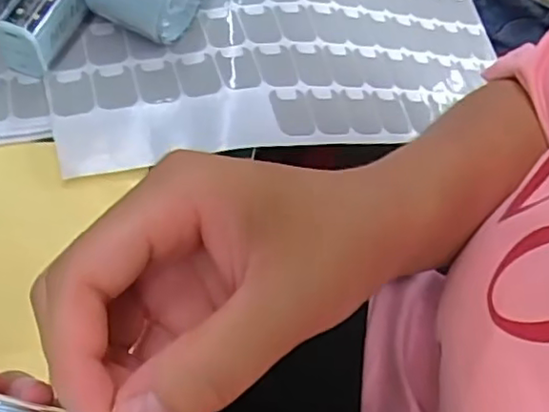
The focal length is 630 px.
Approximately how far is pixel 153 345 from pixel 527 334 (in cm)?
12.5

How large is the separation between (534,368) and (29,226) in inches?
9.66

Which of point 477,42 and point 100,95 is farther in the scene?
point 477,42

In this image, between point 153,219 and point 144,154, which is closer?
point 153,219

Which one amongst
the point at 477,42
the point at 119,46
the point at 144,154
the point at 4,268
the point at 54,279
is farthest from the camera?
the point at 477,42

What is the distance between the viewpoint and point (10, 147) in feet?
1.15

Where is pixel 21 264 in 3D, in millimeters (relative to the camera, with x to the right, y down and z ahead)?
(-131, 30, 318)

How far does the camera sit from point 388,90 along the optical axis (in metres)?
0.44

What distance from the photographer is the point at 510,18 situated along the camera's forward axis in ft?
2.58

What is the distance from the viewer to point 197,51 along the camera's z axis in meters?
0.40

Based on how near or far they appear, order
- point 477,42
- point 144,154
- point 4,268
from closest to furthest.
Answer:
1. point 4,268
2. point 144,154
3. point 477,42

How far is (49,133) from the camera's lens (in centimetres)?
35.6

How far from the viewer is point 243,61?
40.0 cm

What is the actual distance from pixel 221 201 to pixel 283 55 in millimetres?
259

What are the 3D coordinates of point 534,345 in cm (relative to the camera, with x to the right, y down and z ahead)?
(8.6, 4.6, 22.0)

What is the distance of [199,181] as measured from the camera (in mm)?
175

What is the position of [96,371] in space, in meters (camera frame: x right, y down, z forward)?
(-0.045, 0.042, 0.160)

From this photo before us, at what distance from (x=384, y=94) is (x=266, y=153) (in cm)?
11.1

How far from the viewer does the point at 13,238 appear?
0.32 metres

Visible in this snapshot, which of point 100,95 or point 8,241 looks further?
point 100,95

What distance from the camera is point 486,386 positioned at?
23.1 cm

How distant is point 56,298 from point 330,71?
0.989 feet

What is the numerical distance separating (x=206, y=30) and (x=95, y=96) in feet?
0.30
